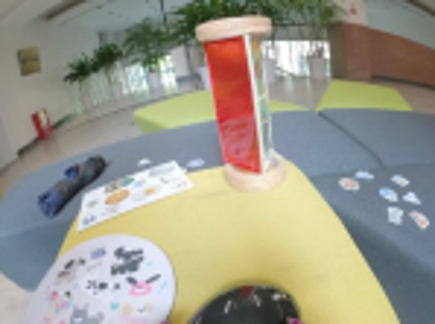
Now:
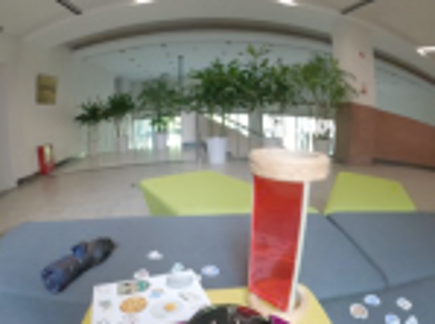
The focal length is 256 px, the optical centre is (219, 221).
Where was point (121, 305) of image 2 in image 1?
[105, 200]
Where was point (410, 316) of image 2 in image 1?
[408, 192]
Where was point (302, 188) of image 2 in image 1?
[242, 41]
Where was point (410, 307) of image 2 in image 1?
[407, 184]
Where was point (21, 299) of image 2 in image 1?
[25, 235]
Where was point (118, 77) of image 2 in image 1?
[100, 31]
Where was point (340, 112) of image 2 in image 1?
[331, 31]
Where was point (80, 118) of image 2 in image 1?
[69, 77]
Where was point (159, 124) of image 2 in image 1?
[149, 64]
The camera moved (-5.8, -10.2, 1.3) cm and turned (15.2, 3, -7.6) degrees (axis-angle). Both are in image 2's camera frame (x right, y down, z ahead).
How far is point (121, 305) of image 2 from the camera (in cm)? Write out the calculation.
Match in image 1: (105, 200)
Lens distortion: too large to triangulate
Depth ≈ 41.5 cm
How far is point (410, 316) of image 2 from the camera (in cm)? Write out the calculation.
Match in image 1: (408, 192)
Lens distortion: too large to triangulate
Depth ≈ 38.7 cm
